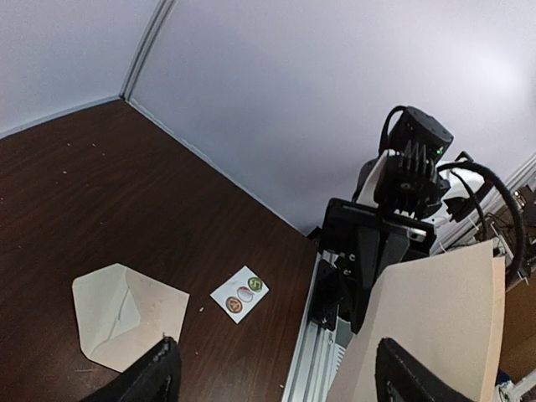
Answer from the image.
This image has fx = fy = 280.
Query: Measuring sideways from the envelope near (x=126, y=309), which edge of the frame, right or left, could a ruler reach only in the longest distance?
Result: right
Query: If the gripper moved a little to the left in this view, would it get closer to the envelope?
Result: yes
